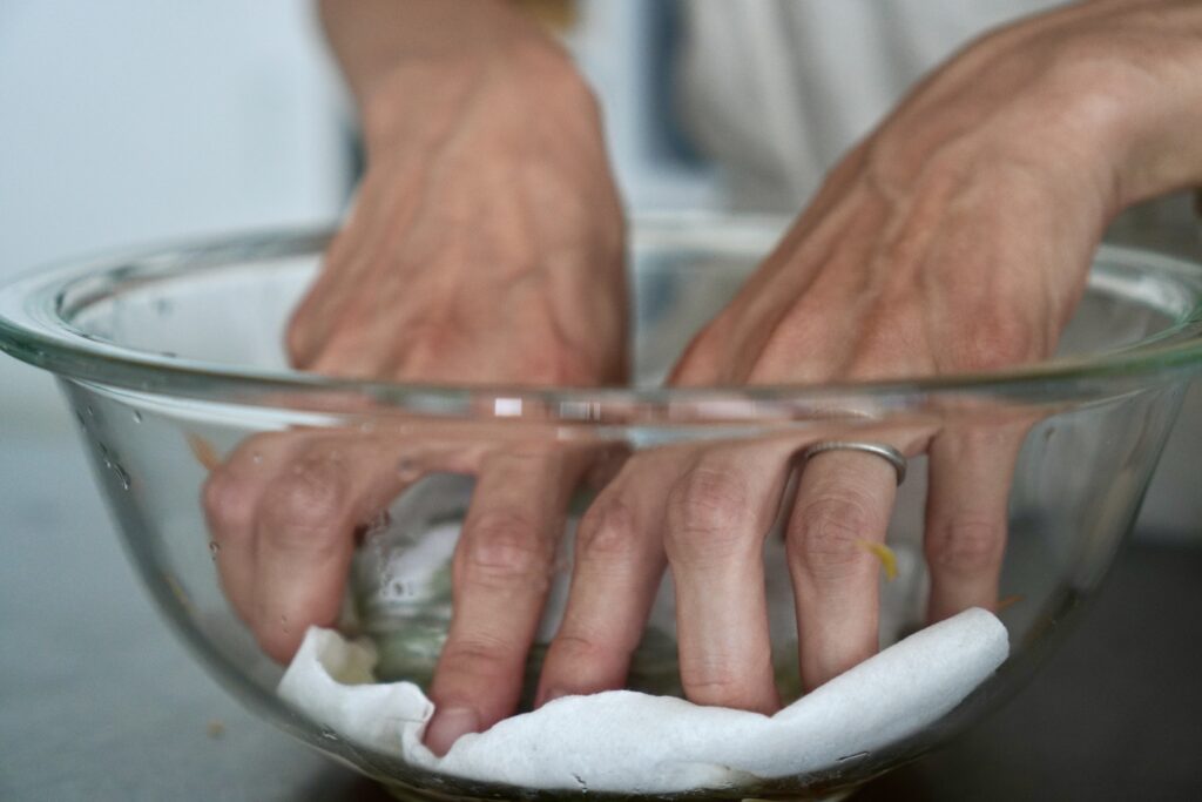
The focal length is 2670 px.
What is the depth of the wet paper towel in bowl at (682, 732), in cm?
53.6
